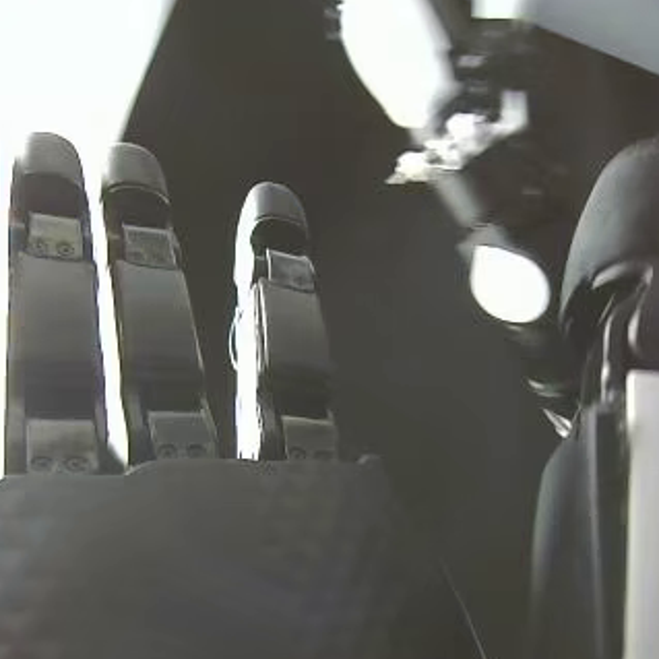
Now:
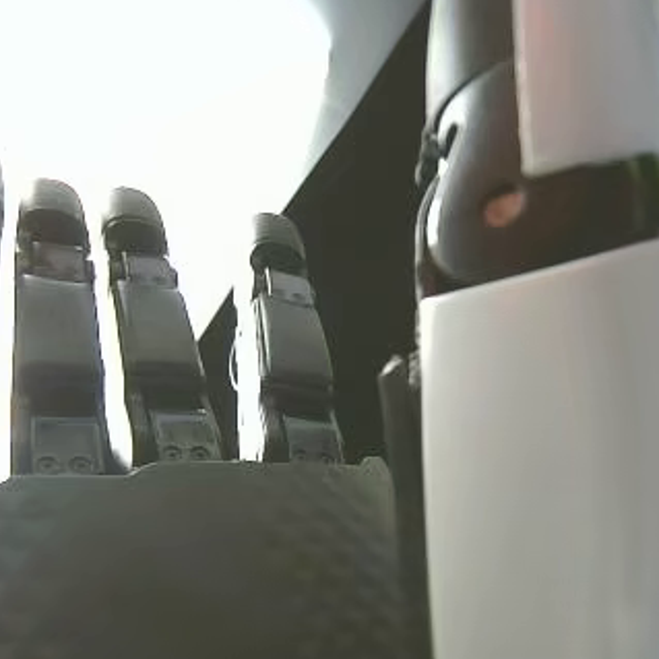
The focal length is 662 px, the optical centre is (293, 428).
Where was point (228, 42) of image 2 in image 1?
out of view
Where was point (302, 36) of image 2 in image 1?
out of view
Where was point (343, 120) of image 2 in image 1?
out of view
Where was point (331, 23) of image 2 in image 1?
out of view
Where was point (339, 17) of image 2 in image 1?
out of view
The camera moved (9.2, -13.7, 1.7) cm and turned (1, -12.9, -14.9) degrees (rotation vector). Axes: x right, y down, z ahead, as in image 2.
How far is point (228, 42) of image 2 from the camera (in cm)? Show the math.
Match in image 1: out of view, so can't triangulate
Estimated depth ~ 48.2 cm
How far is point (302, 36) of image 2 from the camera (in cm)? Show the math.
Match in image 1: out of view, so can't triangulate
Estimated depth ~ 49.6 cm
